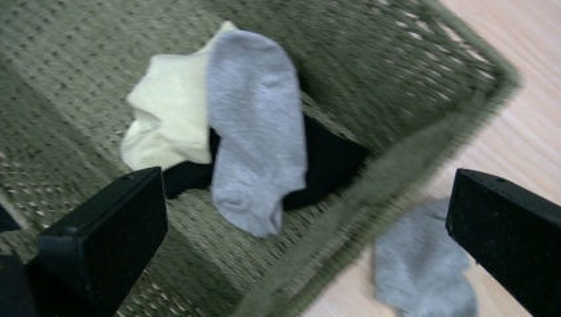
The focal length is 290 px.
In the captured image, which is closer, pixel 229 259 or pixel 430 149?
pixel 430 149

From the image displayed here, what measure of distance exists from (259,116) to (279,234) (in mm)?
106

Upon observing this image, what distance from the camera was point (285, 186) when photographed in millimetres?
222

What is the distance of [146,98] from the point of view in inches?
9.19

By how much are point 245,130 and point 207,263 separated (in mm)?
130

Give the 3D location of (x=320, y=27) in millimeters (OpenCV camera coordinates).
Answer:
(34, -108, 235)

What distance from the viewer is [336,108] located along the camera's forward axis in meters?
0.255

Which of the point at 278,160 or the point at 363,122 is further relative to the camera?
the point at 363,122

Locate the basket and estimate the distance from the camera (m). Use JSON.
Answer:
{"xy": [397, 178], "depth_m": 0.161}

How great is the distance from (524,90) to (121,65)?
1.201 ft

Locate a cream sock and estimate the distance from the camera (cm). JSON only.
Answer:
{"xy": [168, 119], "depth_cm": 22.7}

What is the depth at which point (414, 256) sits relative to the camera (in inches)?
9.71

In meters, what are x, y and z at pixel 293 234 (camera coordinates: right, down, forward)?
(0.011, 0.066, 0.250)

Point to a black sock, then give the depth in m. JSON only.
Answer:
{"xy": [327, 161], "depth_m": 0.226}

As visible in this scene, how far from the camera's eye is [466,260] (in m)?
0.241

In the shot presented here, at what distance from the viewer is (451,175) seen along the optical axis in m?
0.253

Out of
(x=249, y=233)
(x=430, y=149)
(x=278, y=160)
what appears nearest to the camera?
(x=430, y=149)

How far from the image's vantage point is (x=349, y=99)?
25.5 cm

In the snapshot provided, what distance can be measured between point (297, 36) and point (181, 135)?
0.446ft

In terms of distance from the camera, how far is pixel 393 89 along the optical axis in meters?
0.223
